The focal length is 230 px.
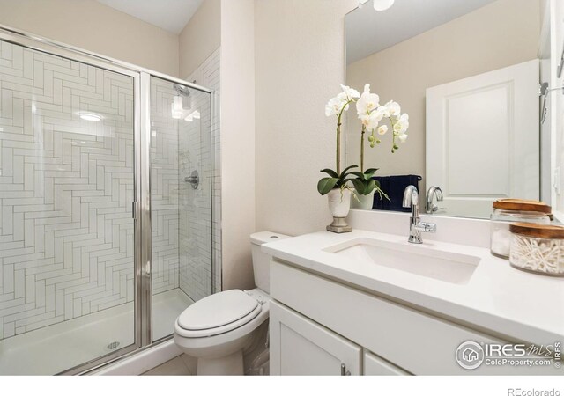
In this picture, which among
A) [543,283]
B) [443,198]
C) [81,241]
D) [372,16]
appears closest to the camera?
[543,283]

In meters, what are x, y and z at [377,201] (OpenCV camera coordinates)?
(0.43, 0.02, 1.05)

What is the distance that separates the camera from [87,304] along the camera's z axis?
1561 millimetres

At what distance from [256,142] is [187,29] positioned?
4.16 ft

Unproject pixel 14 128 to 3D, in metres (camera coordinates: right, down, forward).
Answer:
(-1.52, -0.40, 1.33)

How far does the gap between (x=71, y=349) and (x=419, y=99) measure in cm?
215

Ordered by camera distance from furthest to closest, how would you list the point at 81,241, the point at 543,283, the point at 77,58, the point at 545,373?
the point at 81,241
the point at 77,58
the point at 543,283
the point at 545,373

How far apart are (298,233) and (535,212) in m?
0.97

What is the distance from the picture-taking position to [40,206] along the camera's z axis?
1437mm

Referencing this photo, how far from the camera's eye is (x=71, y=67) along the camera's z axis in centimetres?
135

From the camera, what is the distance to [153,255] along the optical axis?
1.53 metres

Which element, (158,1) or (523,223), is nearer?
(523,223)

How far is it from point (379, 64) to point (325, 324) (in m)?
1.08

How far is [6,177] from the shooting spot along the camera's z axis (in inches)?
50.9

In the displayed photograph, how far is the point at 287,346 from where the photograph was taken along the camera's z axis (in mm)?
758

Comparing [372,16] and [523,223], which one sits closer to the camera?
[523,223]

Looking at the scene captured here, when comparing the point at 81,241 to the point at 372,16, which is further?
the point at 81,241

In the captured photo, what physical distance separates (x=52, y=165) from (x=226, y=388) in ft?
5.79

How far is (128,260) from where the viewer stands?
1526 millimetres

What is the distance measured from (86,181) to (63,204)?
0.19 m

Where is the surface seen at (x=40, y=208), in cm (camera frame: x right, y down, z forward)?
(-148, 6, 144)

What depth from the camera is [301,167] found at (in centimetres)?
136

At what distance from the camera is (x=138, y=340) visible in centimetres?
130
